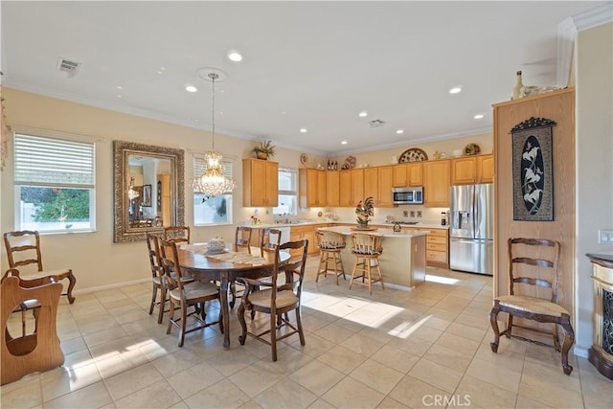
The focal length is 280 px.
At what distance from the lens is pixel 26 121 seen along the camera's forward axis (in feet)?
12.1

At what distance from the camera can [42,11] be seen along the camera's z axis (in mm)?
2324

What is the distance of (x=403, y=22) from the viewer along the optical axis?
2465 mm

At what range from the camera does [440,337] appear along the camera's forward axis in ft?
9.23

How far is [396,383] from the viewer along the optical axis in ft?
6.88

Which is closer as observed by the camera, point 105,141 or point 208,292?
point 208,292

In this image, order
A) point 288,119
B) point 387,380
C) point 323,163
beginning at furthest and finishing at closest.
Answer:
1. point 323,163
2. point 288,119
3. point 387,380

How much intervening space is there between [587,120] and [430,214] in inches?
174

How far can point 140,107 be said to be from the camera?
4555 mm

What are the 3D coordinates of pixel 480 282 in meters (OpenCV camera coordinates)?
(3.02, 1.35, 4.83)

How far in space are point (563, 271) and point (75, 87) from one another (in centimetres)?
613

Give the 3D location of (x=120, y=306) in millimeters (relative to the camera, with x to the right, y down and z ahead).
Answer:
(-2460, 1341, 3670)

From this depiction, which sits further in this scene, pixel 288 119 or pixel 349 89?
pixel 288 119

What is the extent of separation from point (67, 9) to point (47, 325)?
8.53 feet

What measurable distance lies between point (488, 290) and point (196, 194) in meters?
5.36

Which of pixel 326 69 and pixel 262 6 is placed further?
pixel 326 69

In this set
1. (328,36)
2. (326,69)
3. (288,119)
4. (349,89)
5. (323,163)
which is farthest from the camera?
(323,163)

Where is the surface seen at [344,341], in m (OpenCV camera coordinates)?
(0.37, 1.35, 2.75)

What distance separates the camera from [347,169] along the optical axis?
809 cm

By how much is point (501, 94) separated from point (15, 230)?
6.88m

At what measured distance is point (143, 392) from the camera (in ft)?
6.61

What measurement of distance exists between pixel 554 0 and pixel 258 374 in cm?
381

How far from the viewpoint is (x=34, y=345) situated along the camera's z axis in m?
2.29
